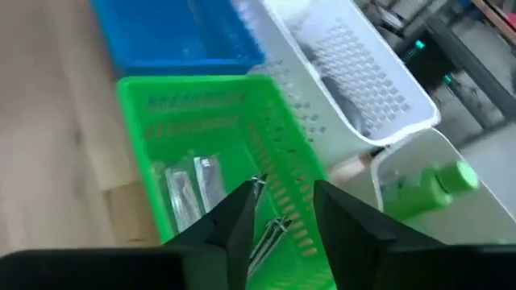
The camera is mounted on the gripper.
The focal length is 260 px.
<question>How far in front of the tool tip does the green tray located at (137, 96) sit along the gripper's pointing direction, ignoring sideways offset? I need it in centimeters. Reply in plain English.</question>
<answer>The green tray located at (137, 96) lies ahead of the gripper tips, along the gripper axis, by 5.9cm.</answer>
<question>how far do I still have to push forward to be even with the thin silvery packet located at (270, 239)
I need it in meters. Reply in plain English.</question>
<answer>For the fingertips to be even with the thin silvery packet located at (270, 239), the arm must advance 0.056m.</answer>
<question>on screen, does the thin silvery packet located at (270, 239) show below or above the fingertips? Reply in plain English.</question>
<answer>In the picture, the thin silvery packet located at (270, 239) is below the fingertips.</answer>
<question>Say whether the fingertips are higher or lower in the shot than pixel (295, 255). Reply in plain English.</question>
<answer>The fingertips are higher in the shot.</answer>
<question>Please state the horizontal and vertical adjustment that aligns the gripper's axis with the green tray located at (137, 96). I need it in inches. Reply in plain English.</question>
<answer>In the tool frame, pointing the fingers straight at the green tray located at (137, 96) calls for a shift of 3.3in to the left and 1.1in up.</answer>
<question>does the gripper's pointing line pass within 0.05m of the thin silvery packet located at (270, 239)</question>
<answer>nope</answer>
